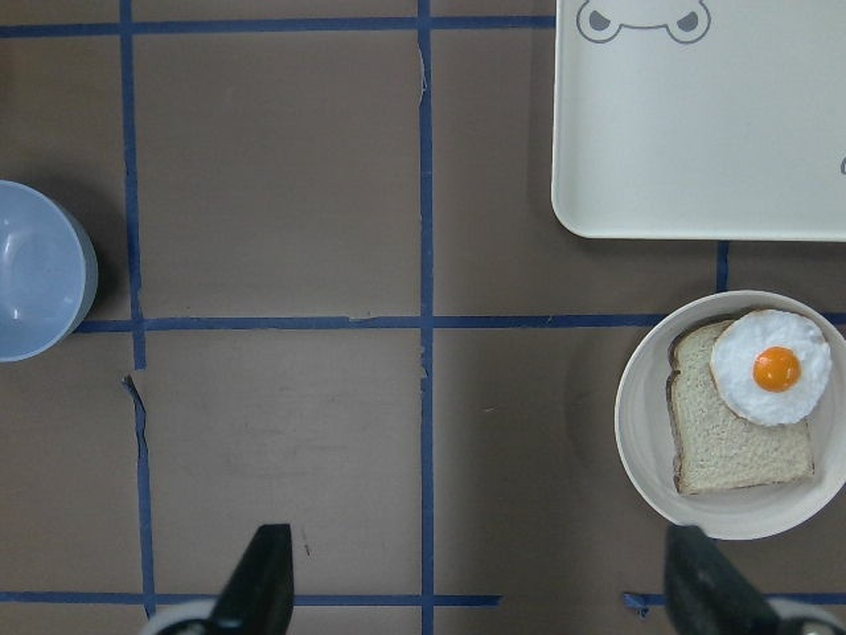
Is the plate at (764, 509) on the left or right of the gripper as seen in the photo?
(A) left
(B) right
B

Is the fried egg on the left or right of the gripper as seen in the photo?
(A) left
(B) right
B

Is the bread on the left or right of the gripper as seen in the photo?
(A) right
(B) left
A

Depth estimate for the fried egg, please.
(A) 236 millimeters
(B) 471 millimeters
(C) 941 millimeters
B

